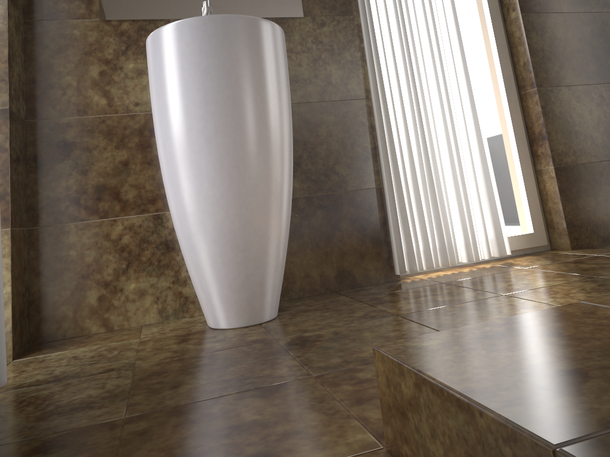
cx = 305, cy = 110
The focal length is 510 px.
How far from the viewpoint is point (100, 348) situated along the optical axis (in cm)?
143

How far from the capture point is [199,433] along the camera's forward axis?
769mm

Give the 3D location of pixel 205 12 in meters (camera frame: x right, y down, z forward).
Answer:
(-0.37, -0.37, 1.93)

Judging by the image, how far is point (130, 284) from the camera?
1.71 m

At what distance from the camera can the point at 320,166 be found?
197cm

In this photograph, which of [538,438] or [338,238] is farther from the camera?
[338,238]

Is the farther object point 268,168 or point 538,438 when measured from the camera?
point 268,168

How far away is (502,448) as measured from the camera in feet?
1.37

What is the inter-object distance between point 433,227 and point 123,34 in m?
1.38

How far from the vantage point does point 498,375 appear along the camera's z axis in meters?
0.51

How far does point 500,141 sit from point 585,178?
2552mm

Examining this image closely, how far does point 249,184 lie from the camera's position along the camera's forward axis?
1.47 metres

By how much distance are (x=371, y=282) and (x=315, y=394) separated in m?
1.09

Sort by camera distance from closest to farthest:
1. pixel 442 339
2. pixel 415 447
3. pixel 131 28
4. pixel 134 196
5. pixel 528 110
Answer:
1. pixel 415 447
2. pixel 442 339
3. pixel 134 196
4. pixel 131 28
5. pixel 528 110

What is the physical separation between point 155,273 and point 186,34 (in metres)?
0.82

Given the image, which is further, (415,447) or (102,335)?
(102,335)

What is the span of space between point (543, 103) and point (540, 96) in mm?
32

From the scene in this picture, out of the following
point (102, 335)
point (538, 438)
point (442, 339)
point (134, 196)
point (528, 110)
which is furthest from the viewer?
point (528, 110)

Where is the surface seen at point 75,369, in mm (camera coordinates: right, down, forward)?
(-549, 621, 1230)

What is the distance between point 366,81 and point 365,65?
0.07 m

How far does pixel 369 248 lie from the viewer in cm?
195

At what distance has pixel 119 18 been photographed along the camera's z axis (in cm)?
188

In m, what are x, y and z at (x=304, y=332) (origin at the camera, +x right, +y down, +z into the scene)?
(0.00, 0.57, 1.31)
